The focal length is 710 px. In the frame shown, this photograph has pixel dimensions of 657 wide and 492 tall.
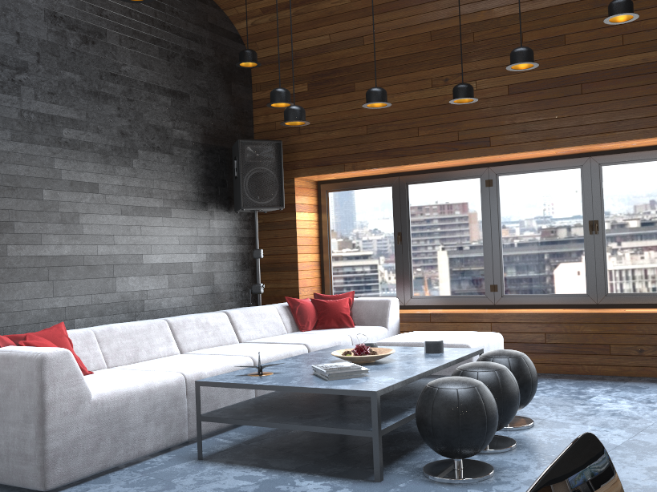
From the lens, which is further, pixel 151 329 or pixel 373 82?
pixel 373 82

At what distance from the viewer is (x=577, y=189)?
6.49 m

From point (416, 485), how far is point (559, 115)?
12.9 ft

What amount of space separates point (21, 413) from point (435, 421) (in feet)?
6.50

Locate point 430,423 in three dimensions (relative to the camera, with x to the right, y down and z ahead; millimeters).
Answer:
(479, 835, 3331)

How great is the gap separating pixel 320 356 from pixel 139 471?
1.43 meters

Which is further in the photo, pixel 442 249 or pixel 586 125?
pixel 442 249

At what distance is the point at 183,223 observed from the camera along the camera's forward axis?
6.74m

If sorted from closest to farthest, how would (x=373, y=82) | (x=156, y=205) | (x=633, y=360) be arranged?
(x=633, y=360) → (x=156, y=205) → (x=373, y=82)

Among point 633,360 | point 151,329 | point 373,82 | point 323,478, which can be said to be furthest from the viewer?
point 373,82

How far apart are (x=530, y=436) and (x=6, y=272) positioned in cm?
373

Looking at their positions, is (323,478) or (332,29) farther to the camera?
(332,29)

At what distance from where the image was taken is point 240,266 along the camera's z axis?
7457 millimetres

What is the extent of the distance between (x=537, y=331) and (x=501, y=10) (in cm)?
290

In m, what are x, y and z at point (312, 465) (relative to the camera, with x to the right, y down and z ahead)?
(-0.08, 1.14, 3.70)

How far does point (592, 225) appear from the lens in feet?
21.0

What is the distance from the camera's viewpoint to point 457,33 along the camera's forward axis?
6581 mm

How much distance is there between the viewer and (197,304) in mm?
6860

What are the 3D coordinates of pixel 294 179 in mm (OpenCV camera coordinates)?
(-362, -697, 7506)

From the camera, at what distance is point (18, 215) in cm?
524

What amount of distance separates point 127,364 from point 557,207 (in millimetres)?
4083

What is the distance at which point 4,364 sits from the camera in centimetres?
354

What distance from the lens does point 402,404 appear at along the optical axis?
398 centimetres
